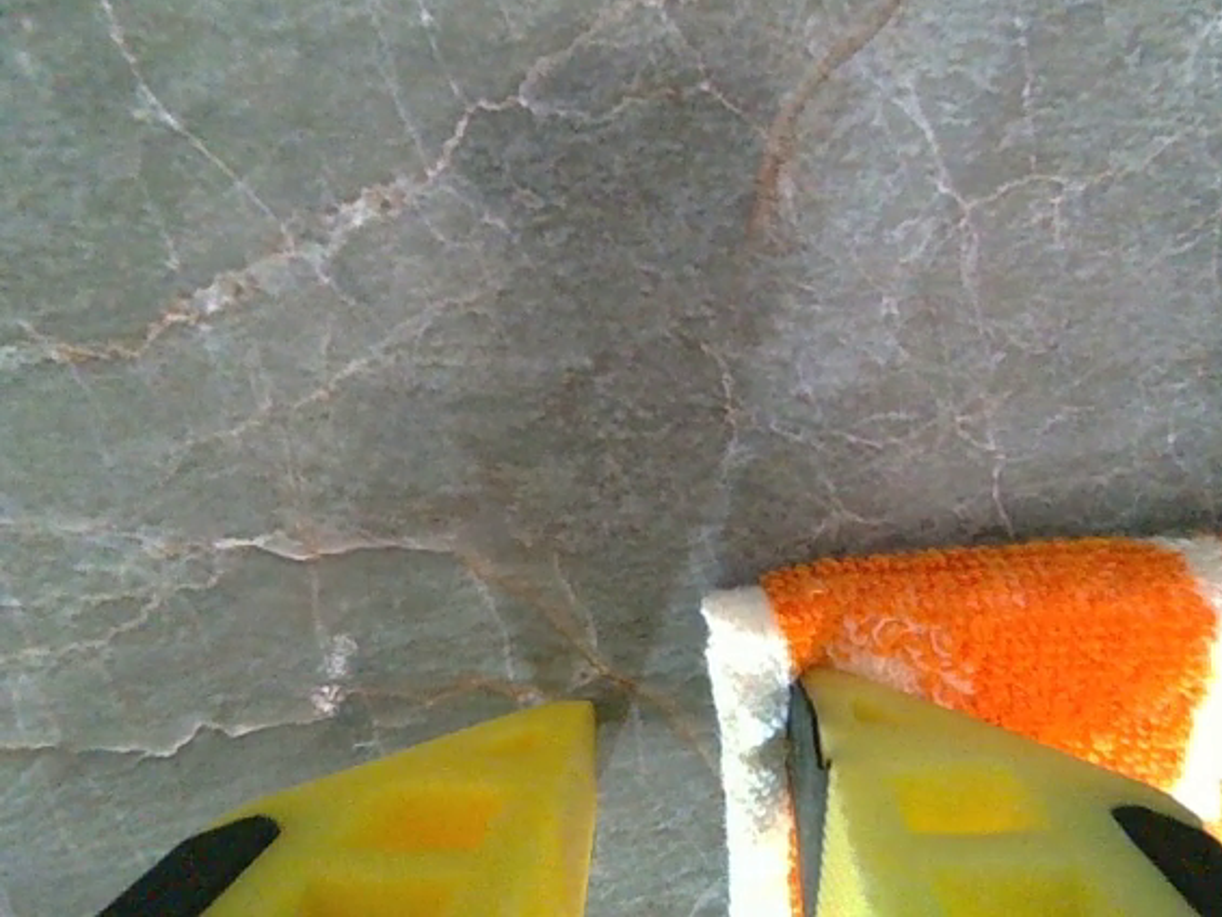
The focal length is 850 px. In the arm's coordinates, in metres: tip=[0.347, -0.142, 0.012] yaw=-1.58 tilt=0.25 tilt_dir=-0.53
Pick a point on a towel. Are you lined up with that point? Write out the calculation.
Towel: at (1207, 667)
Where the gripper would land: (691, 710)
Error right in the image: about 0.055 m
Error up in the image: about 0.006 m
Image right, in the arm's axes = (cos(yaw), sin(yaw)) = (cos(-1.58), sin(-1.58)) = (-0.009, -1.000)
Image up, in the arm's axes = (-sin(yaw), cos(yaw)) = (1.000, -0.009)
Move = error right * image right + error up * image up = 0.055 * (-0.009, -1.000) + 0.006 * (1.000, -0.009) = (0.006, -0.055) m
Target = tip + move = (0.347, -0.142) + (0.006, -0.055) = (0.353, -0.197) m
Length of the move = sqrt(0.006^2 + (-0.055)^2) = 0.055 m
Lined up (within 0.02 m)? 0.055 >= 0.02, so no
